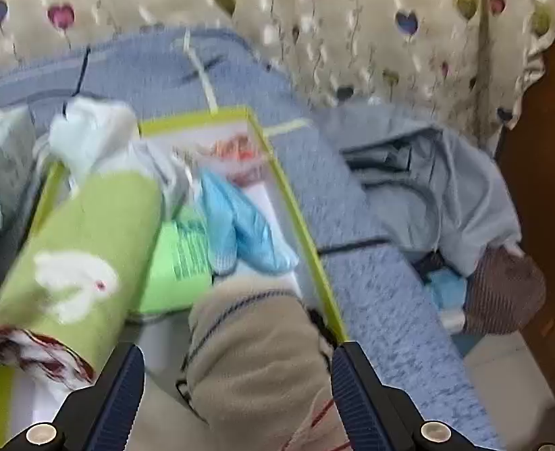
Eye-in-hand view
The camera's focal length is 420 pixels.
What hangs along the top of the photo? A heart-patterned curtain
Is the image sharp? No, it's rather blurry
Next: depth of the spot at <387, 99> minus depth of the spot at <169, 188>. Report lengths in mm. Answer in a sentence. Relative to the spot at <169, 188>, the spot at <387, 99> is further back by 586 mm.
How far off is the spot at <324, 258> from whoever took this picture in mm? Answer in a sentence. Seen from the camera, the spot at <324, 258> lies at a depth of 242 mm.
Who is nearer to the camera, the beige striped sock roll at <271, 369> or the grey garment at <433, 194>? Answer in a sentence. Between the grey garment at <433, 194> and the beige striped sock roll at <271, 369>, the nearer to the camera turns out to be the beige striped sock roll.
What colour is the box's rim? The box's rim is yellow-green.
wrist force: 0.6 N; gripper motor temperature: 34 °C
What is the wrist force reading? The wrist force reading is 0.6 N.
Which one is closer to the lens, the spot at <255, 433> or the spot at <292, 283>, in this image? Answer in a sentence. Comparing how far the spot at <255, 433> and the spot at <292, 283> are from the camera, the nearer is the spot at <255, 433>.
